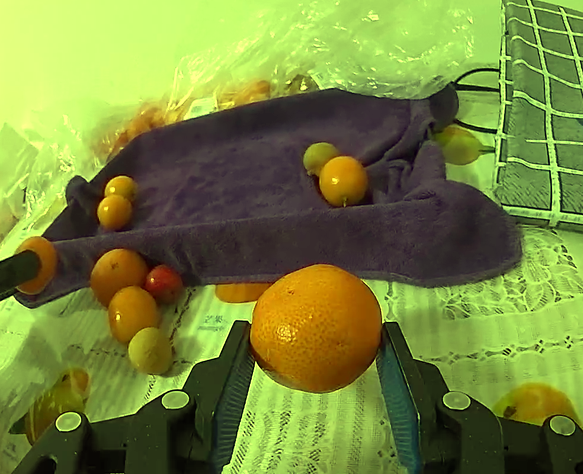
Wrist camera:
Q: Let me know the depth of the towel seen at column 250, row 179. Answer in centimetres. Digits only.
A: 30.5
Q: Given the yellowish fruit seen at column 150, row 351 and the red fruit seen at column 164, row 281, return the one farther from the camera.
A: red fruit
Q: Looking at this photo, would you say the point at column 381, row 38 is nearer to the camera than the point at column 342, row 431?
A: no
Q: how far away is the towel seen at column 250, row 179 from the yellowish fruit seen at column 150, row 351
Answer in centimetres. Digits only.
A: 17.5
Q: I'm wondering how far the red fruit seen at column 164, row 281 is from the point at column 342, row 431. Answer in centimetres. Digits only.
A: 13.6
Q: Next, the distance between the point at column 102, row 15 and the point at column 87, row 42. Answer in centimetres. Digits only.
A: 6.5
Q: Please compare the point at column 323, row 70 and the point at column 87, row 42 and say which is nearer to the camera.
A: point at column 323, row 70
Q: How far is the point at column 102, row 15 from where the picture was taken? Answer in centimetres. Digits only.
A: 49.1
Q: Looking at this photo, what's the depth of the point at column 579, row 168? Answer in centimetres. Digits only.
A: 17.1
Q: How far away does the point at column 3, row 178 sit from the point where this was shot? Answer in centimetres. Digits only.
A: 55.2
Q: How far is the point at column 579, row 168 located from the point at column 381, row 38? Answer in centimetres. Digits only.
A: 23.4
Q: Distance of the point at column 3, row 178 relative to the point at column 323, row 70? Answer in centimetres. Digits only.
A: 64.0
